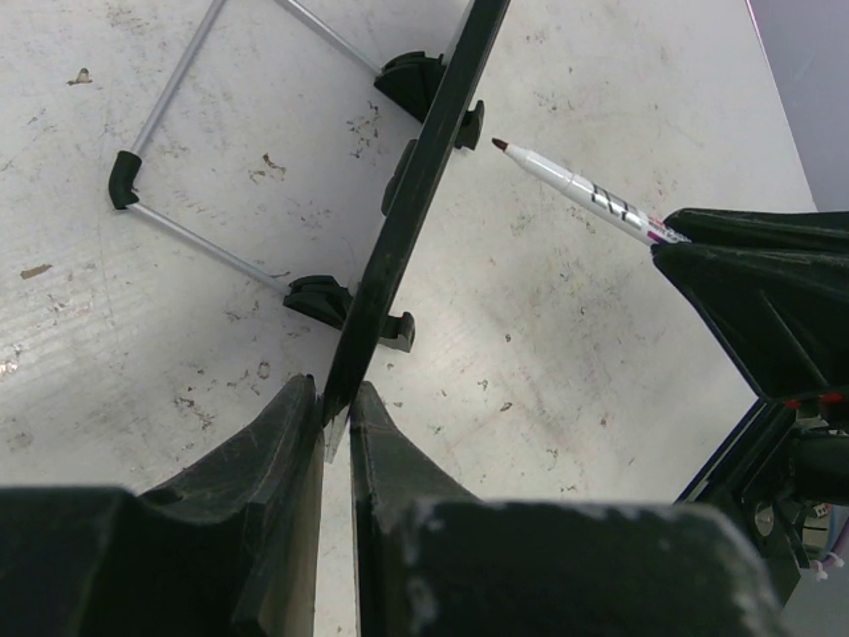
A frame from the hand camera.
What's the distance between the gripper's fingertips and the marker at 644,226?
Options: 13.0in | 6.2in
6.2in
